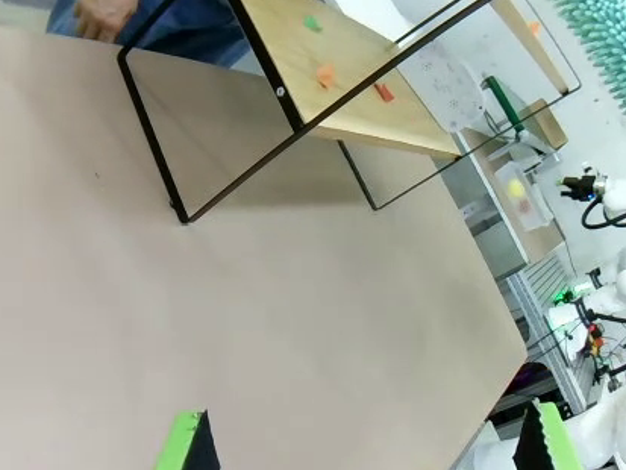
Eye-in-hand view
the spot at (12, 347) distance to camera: 32cm
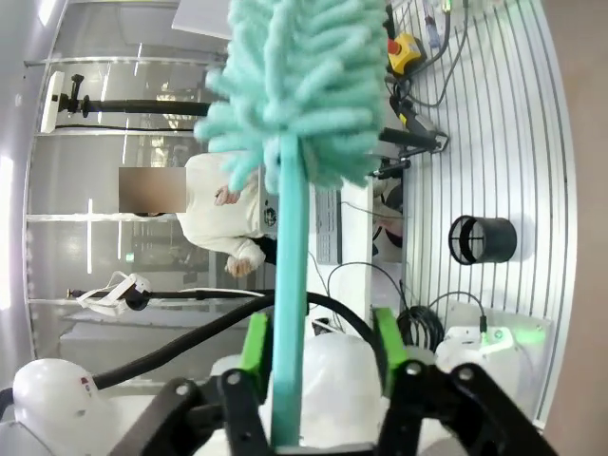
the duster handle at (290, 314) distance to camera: 12cm
